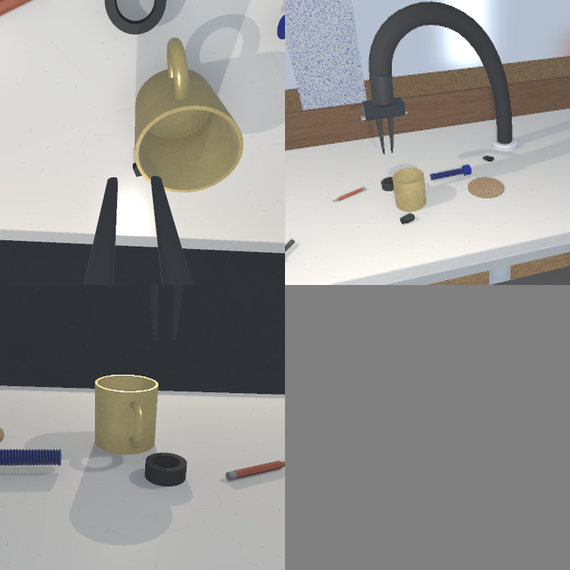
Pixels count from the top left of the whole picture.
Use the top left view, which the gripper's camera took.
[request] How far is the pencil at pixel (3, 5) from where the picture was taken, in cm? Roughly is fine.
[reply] I'd say 19 cm.
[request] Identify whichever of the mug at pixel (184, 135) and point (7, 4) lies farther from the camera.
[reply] My answer is the mug at pixel (184, 135).
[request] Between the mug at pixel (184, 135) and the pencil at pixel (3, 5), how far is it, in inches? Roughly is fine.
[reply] About 8 in apart.
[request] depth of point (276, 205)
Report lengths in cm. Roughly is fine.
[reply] Its depth is about 35 cm.
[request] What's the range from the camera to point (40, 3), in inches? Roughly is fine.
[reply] The depth is 8 in.
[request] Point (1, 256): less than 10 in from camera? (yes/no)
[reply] No
